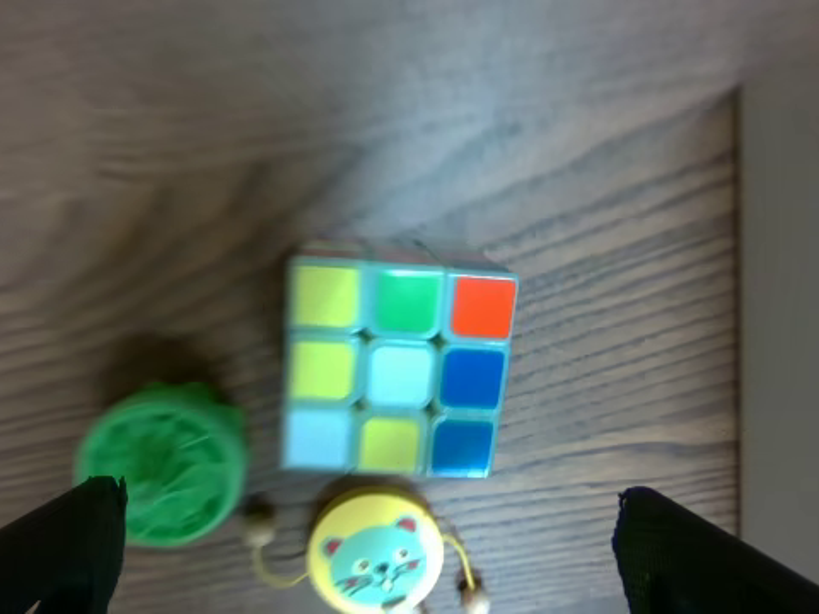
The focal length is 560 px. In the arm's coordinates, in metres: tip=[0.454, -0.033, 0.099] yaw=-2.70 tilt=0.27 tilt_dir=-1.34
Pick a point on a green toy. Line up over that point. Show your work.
Green toy: pixel (164, 442)
Where the gripper would land: (360, 406)
Error right in the picture ~ -0.060 m
Error up in the picture ~ -0.025 m
Picture right, in the arm's axes = (cos(yaw), sin(yaw)) = (cos(-2.70), sin(-2.70)) = (-0.904, -0.427)
Picture up, in the arm's axes = (-sin(yaw), cos(yaw)) = (0.427, -0.904)
Move = error right * picture right + error up * picture up = -0.060 * (-0.904, -0.427) + (-0.025) * (0.427, -0.904) = (0.044, 0.048) m
Target = tip + move = (0.454, -0.033) + (0.044, 0.048) = (0.498, 0.015) m
Length of the move = sqrt(0.044**2 + 0.048**2) = 0.065 m
Lined up already (within 0.02 m)? 0.065 >= 0.02, so no
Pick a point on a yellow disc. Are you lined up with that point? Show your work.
Yellow disc: pixel (377, 539)
Where the gripper would land: (360, 406)
Error right in the picture ~ 0.009 m
Error up in the picture ~ -0.070 m
Picture right, in the arm's axes = (cos(yaw), sin(yaw)) = (cos(-2.70), sin(-2.70)) = (-0.904, -0.427)
Picture up, in the arm's axes = (-sin(yaw), cos(yaw)) = (0.427, -0.904)
Move = error right * picture right + error up * picture up = 0.009 * (-0.904, -0.427) + (-0.070) * (0.427, -0.904) = (-0.038, 0.059) m
Target = tip + move = (0.454, -0.033) + (-0.038, 0.059) = (0.416, 0.026) m
Length of the move = sqrt((-0.038)**2 + 0.059**2) = 0.070 m
Lined up (within 0.02 m)? 0.070 >= 0.02, so no
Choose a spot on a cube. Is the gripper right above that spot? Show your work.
Cube: pixel (400, 304)
Where the gripper would land: (360, 406)
Error right in the picture ~ 0.009 m
Error up in the picture ~ 0.027 m
Picture right, in the arm's axes = (cos(yaw), sin(yaw)) = (cos(-2.70), sin(-2.70)) = (-0.904, -0.427)
Picture up, in the arm's axes = (-sin(yaw), cos(yaw)) = (0.427, -0.904)
Move = error right * picture right + error up * picture up = 0.009 * (-0.904, -0.427) + 0.027 * (0.427, -0.904) = (0.003, -0.028) m
Target = tip + move = (0.454, -0.033) + (0.003, -0.028) = (0.457, -0.061) m
Length of the move = sqrt(0.003**2 + (-0.028)**2) = 0.028 m
Lined up (within 0.02 m)? 0.028 >= 0.02, so no
